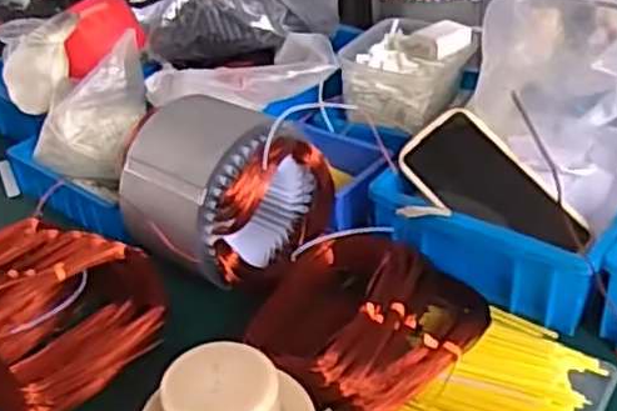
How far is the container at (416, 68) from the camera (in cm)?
87.8
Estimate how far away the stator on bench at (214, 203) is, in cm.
70.9
